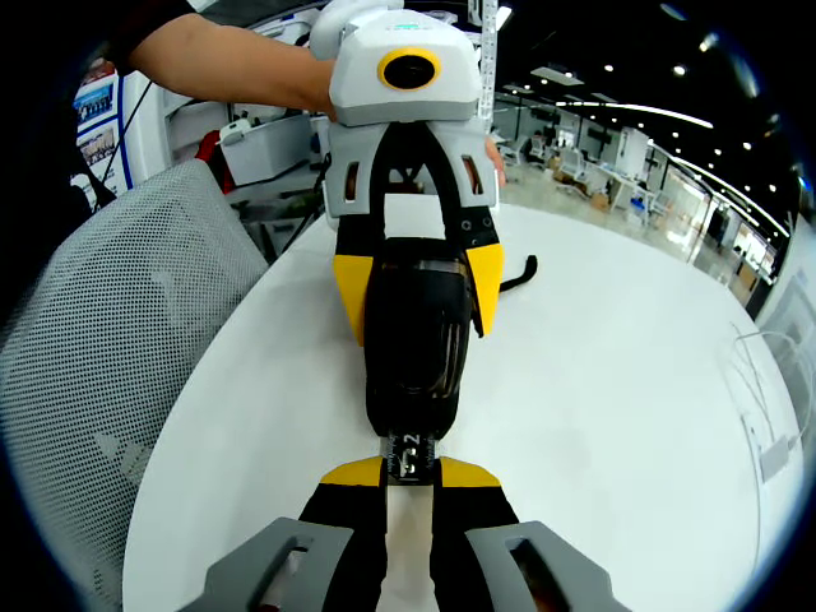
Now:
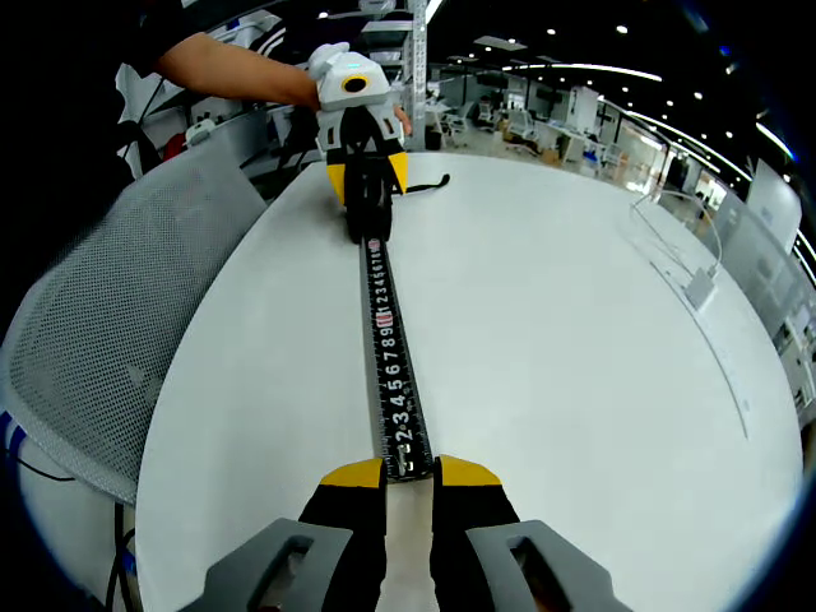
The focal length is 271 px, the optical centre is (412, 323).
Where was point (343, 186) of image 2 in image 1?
[363, 307]
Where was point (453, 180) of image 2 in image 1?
[538, 264]
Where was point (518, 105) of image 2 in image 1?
[569, 143]
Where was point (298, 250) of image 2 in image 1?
[283, 409]
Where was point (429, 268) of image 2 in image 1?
hidden
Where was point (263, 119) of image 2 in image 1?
[307, 126]
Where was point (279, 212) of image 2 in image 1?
[274, 290]
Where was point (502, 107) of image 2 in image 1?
[554, 144]
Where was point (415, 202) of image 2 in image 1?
hidden
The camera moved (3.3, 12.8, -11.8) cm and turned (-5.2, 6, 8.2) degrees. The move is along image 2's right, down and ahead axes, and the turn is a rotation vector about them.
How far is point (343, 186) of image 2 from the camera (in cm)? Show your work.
Match in image 1: (363, 307)
Lens distortion: too large to triangulate
Depth by eye ≈ 25.2 cm
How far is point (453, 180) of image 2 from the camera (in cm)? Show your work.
Match in image 1: (538, 264)
Lens distortion: too large to triangulate
Depth by eye ≈ 40.1 cm
